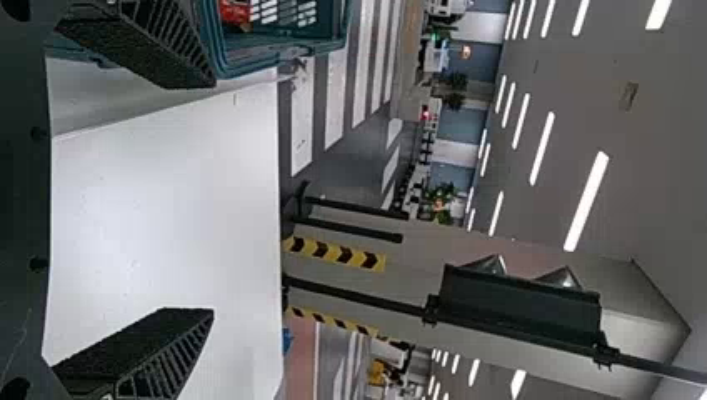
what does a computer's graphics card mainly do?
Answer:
renders images for the display
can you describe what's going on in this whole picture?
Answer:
it's a sideways view of a big indoor space with long strip lights on the ceiling and white stripes like a crosswalk on the floor. a white surface sits up close with a teal basket at its edge and two black ribbed gripper fingers over it. further back there's a dark traffic light style fixture on a pole, yellow and black striped markings and some plants.
I'd like to know how much farther pixel (617, 159) is than the basket @ (275, 50) from where the camera is. Report lengths in meters.
Answer:
3.15 m
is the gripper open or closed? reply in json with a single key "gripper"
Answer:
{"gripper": "open"}
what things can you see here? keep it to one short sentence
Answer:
a teal basket, a white surface, black gripper fingers, poles, striped markings, plants and ceiling lights.
